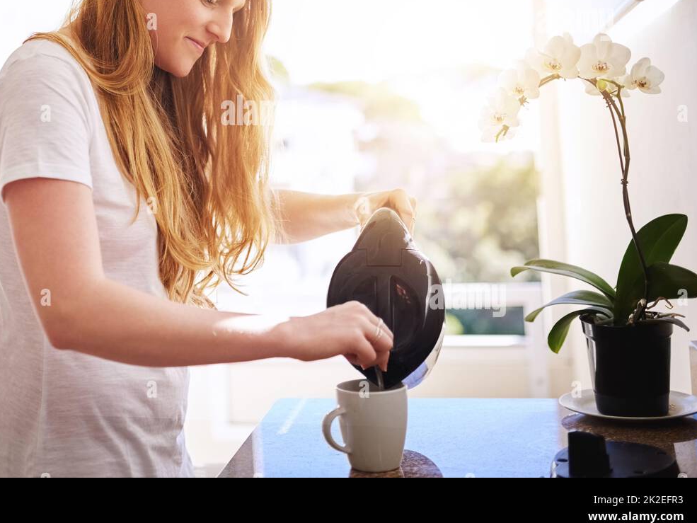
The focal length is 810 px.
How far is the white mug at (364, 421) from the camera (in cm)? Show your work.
Edges: (364, 379), (364, 473)
Real size ≈ 8.4 cm
Size in pixels = 473 − 379 = 94 px
Depth = focal length × real size / size in pixels = 810 × 8.4 / 94 = 72.4 cm
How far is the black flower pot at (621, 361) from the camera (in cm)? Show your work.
Edges: (641, 321), (641, 417)
Real size ≈ 9.5 cm
Size in pixels = 417 − 321 = 96 px
Depth = focal length × real size / size in pixels = 810 × 9.5 / 96 = 80.2 cm
